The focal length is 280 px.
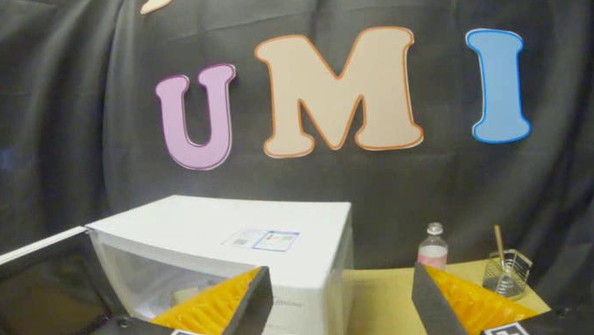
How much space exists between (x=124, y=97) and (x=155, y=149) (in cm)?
25.8

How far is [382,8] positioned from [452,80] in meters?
0.26

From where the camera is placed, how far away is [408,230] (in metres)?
0.60

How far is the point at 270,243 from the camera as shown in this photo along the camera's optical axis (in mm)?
334

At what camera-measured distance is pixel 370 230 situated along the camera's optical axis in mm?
623

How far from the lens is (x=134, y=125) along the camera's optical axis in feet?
2.58

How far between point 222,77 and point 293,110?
220mm

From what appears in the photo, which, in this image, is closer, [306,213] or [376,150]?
[306,213]

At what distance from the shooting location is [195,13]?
2.200ft

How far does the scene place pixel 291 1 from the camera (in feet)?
1.93

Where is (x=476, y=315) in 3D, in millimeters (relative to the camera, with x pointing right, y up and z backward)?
(69, -71, -80)

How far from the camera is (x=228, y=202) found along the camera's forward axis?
0.55 metres

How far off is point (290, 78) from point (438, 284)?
58.6 centimetres

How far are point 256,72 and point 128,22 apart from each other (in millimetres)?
664

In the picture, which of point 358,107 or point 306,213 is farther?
point 358,107

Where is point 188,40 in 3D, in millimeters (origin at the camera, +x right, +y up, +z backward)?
(-329, 406, -686)

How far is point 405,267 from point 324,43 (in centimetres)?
64.4

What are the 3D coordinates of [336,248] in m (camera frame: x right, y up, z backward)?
(0.044, -0.108, -0.312)

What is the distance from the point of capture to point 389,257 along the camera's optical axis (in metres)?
0.62

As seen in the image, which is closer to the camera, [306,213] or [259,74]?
[306,213]

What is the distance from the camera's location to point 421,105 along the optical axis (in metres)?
0.54
